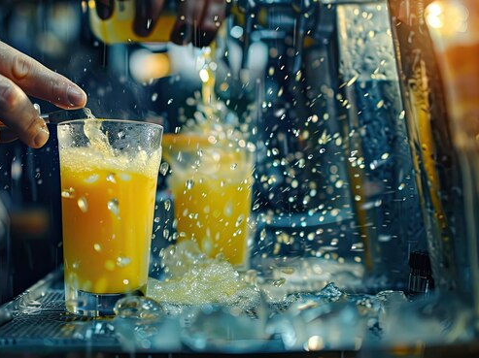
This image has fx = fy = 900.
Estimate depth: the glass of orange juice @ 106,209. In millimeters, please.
approximately 632 millimeters
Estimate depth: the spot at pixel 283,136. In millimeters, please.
approximately 819 millimeters
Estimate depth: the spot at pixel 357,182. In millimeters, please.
approximately 788 millimeters
